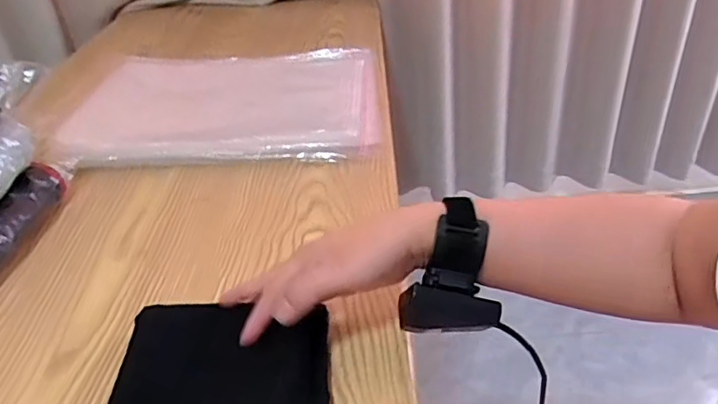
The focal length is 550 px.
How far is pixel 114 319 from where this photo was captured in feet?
1.547

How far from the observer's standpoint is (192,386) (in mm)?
385

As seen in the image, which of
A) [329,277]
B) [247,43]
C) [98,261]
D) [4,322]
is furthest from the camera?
[247,43]

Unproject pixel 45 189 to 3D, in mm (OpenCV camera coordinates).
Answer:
(-332, -13, 591)

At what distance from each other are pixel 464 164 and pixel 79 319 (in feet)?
3.988

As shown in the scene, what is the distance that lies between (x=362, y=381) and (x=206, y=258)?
206mm

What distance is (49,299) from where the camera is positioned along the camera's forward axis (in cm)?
49.2

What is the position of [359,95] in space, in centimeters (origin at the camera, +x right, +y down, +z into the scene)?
(0.1, -15.0, 78.1)

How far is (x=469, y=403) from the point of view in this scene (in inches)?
47.22

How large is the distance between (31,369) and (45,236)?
7.01 inches

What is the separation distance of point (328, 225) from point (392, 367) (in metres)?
0.190

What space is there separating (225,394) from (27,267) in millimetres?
272

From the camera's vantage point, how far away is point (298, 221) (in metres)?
0.566

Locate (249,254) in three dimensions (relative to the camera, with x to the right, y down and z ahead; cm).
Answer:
(-10.5, 5.0, 53.2)

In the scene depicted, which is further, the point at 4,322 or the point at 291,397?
the point at 4,322

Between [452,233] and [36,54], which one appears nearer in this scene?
[452,233]

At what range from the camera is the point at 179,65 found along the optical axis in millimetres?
862

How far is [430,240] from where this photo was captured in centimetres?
38.7

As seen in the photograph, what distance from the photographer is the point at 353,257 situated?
14.73 inches

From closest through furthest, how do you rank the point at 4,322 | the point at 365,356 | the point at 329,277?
the point at 329,277
the point at 365,356
the point at 4,322

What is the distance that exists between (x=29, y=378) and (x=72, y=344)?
0.124 feet

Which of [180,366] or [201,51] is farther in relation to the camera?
[201,51]

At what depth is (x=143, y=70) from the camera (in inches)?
33.14
